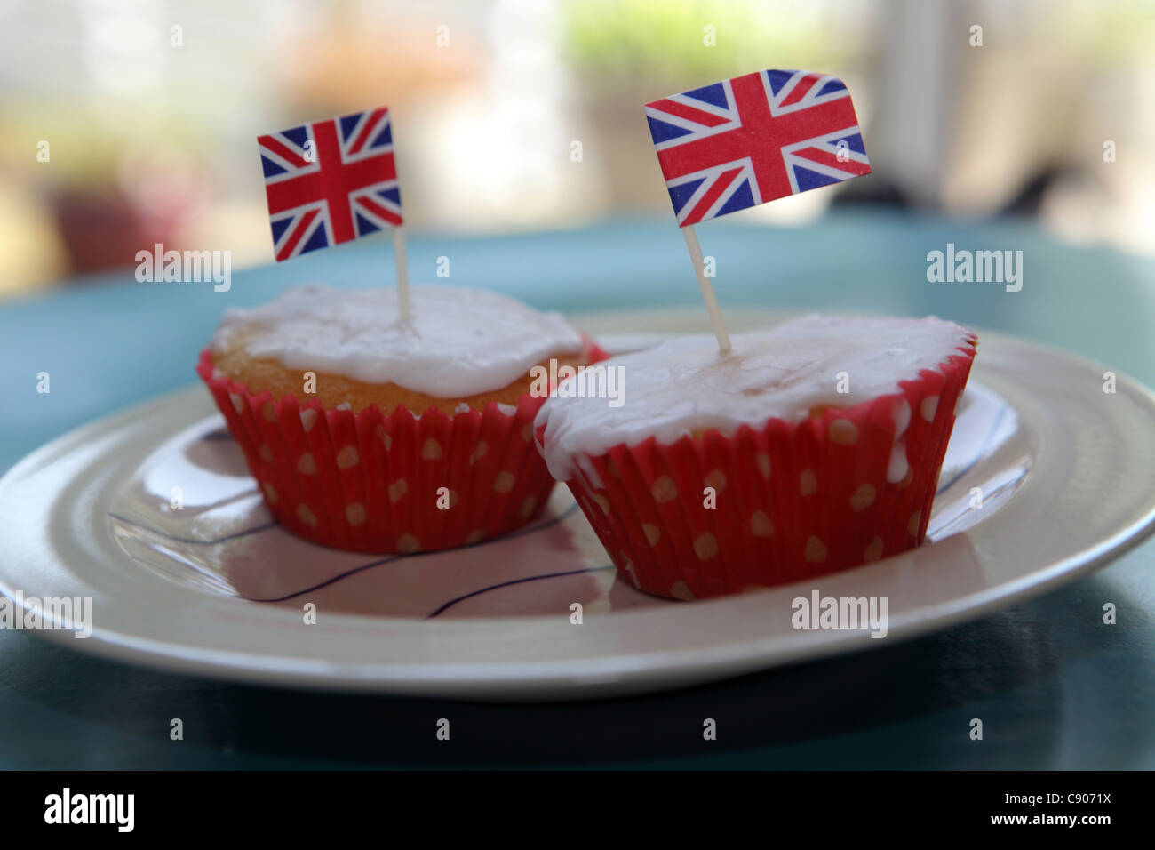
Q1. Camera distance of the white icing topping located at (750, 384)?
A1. About 263 mm.

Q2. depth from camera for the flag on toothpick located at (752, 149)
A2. Depth: 274 mm.

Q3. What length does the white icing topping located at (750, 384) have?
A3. 68 mm.

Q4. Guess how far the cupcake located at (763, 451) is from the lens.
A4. Around 255 mm.

